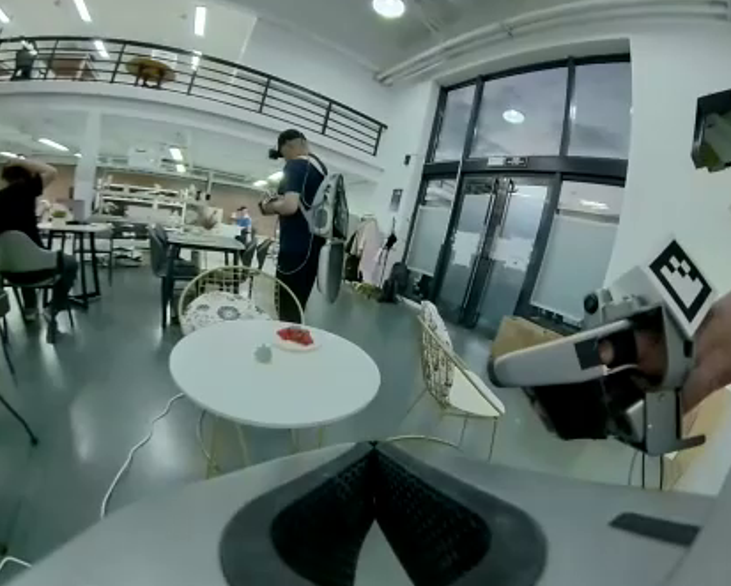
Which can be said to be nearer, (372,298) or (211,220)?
(211,220)

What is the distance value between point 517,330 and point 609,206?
1.972 m

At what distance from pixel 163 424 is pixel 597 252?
4301mm

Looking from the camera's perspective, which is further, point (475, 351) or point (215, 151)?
point (215, 151)

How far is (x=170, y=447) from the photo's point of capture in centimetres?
91.5

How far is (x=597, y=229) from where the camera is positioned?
2.671m

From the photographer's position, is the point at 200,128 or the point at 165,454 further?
the point at 200,128

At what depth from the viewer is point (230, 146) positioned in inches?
171.15

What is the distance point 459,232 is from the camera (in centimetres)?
433.1

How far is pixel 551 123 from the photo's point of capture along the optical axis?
10.119 feet

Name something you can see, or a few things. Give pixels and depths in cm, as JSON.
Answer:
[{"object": "table", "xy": [273, 377], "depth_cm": 52.3}]

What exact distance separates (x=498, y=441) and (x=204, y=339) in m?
1.768

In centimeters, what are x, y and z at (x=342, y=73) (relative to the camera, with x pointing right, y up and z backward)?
(-47.2, 449.2, -467.1)

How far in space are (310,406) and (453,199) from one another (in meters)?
4.649

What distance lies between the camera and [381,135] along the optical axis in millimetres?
5561

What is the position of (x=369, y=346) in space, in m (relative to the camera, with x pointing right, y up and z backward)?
(0.037, -0.554, -2.747)

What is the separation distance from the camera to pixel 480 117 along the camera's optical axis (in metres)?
4.066

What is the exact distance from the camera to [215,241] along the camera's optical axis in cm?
222.2
